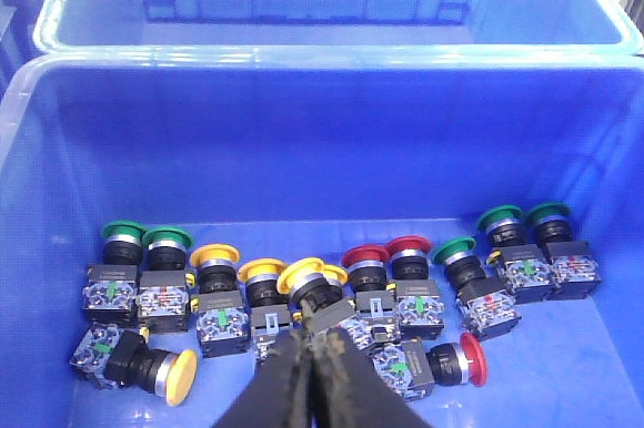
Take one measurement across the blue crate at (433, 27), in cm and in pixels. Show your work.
Actual span ≈ 42.2 cm
Edge pixels: (36, 31), (636, 31)
Apparent span = 636 - 36 = 600 px
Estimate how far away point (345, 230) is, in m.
0.471
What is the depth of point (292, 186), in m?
0.437
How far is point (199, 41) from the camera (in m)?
0.632
